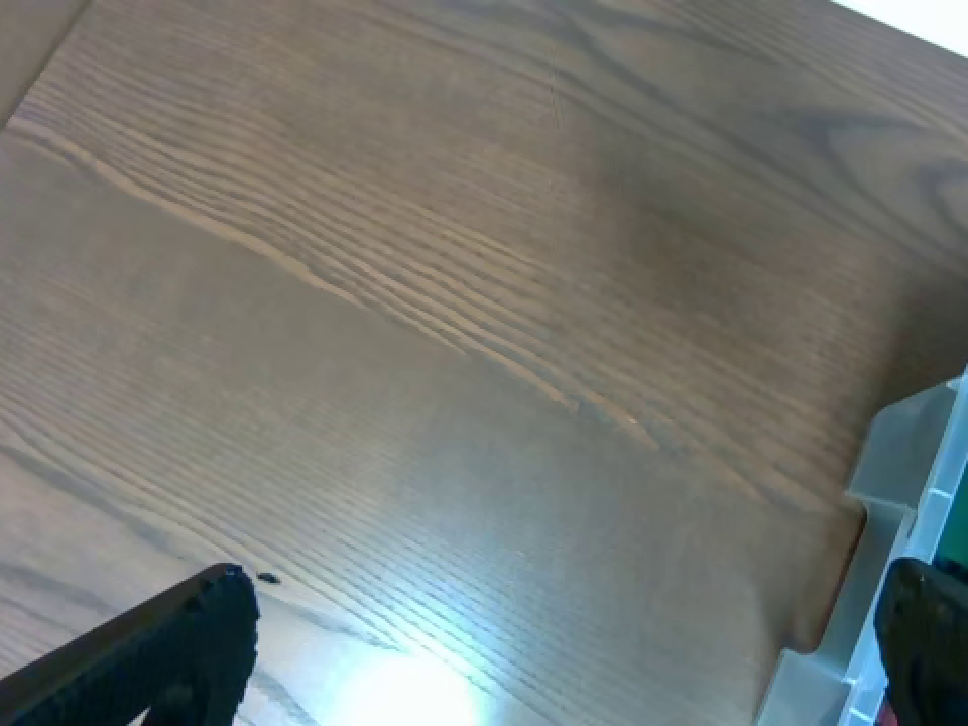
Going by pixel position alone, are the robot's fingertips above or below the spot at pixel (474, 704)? above
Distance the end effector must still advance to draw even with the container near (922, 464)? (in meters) approx. 0.189 meters
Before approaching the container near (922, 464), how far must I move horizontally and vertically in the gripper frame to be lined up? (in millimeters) right 178 millimeters / down 108 millimeters
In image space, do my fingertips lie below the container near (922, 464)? yes
